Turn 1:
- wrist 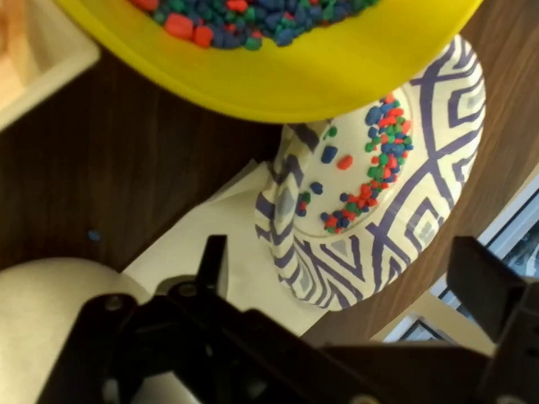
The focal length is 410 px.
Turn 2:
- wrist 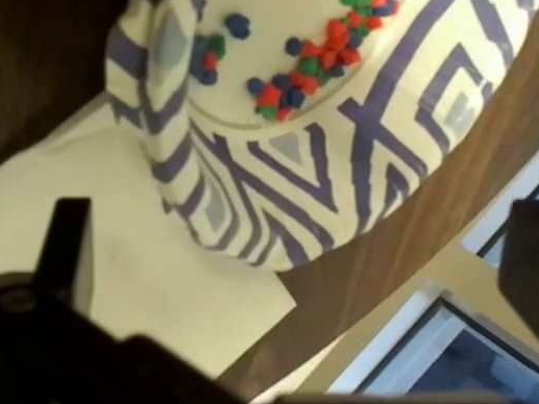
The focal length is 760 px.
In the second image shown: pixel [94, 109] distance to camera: 193 millimeters.
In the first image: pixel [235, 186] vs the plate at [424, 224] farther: The plate at [424, 224].
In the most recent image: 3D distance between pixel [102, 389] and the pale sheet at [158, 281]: 148 millimeters.
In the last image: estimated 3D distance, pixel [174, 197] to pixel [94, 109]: 37 millimeters.
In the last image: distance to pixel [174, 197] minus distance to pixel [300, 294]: -137 millimeters.
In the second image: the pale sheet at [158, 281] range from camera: 236 millimeters.
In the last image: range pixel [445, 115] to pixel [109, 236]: 110 millimeters.
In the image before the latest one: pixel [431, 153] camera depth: 250 millimeters.
